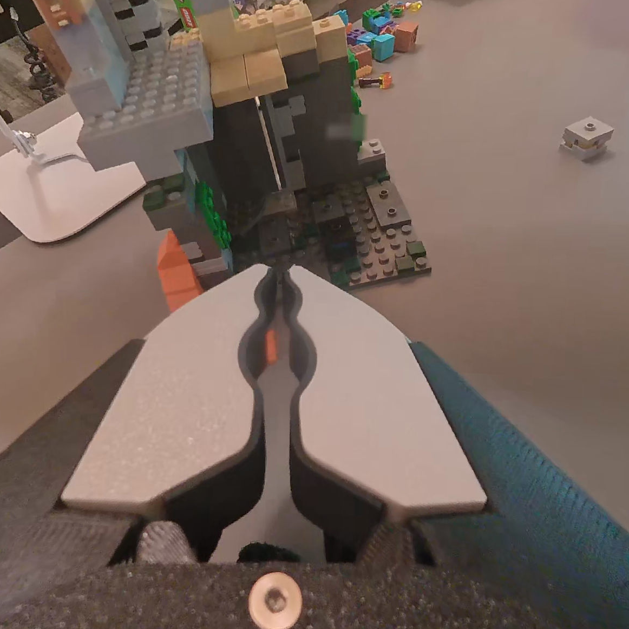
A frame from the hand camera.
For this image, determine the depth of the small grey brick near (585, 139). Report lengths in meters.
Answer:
0.238 meters
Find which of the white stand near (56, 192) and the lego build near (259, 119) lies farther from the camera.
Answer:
The white stand
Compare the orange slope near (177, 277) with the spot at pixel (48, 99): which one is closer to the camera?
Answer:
The orange slope near (177, 277)
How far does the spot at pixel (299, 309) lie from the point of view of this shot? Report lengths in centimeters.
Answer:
10.5 centimeters
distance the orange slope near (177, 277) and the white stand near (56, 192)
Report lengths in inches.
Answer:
6.9 inches
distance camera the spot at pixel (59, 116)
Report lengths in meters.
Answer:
0.395 meters
